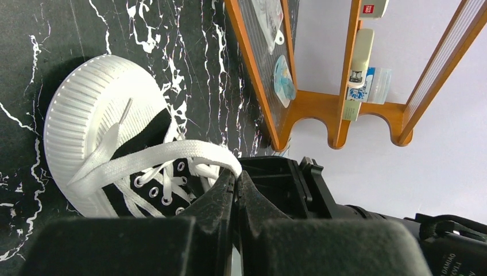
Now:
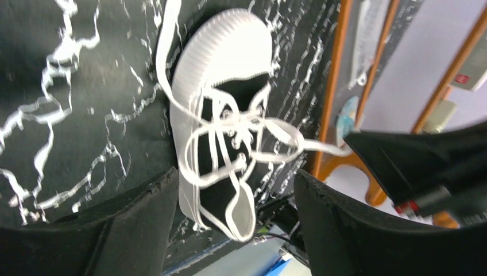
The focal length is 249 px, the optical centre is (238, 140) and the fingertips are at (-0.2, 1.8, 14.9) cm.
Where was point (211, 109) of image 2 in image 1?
[117, 189]
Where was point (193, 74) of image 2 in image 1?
[71, 168]
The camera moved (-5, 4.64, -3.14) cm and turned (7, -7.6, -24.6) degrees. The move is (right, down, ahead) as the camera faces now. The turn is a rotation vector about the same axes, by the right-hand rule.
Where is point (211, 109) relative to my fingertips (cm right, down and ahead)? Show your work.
Same point in image 1: (117, 189)
Lens distortion: small
Without the rotation = (117, 189) rotated by (-7, 7.6, 24.6) degrees = (138, 170)
Parallax in x = 138 - 211 = -73 px
Pixels from centre = 138 - 238 = -100 px
Depth = (focal length * move right - pixels from centre * move ahead) / parallax = (249 * (-5) - (-100) * (-3.14)) / (-73) = (-1245 - 314) / (-73) = -1559 / (-73) = 21.4 cm
Right of the camera = (x - centre x) * depth / focal length = (211 - 238) * 21.4 / 249 = -2.3 cm
Down from the camera = (y - centre y) * depth / focal length = (109 - 140) * 21.4 / 249 = -2.7 cm
From the fingertips = (right, down, depth) - fingertips = (-2.3, -2.7, 21.4) - (-0.2, 1.8, 14.9) = (-2.1, -4.5, 6.5) cm
Would the fingertips close on that exact spot? no
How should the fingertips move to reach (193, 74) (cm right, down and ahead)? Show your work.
Same point in image 1: (71, 168)
Lens distortion: small
Without the rotation = (71, 168) rotated by (-7, 7.6, 24.6) degrees = (111, 134)
Parallax in x = 111 - 193 = -82 px
Pixels from centre = 111 - 238 = -127 px
Depth = (focal length * move right - pixels from centre * move ahead) / parallax = (249 * (-5) - (-127) * (-3.14)) / (-82) = (-1245 - 398.78) / (-82) = -1643.78 / (-82) = 20.0 cm
Right of the camera = (x - centre x) * depth / focal length = (193 - 238) * 20.0 / 249 = -3.6 cm
Down from the camera = (y - centre y) * depth / focal length = (74 - 140) * 20.0 / 249 = -5.3 cm
From the fingertips = (right, down, depth) - fingertips = (-3.6, -5.3, 20.0) - (-0.2, 1.8, 14.9) = (-3.4, -7.1, 5.1) cm
Would the fingertips close on that exact spot? no
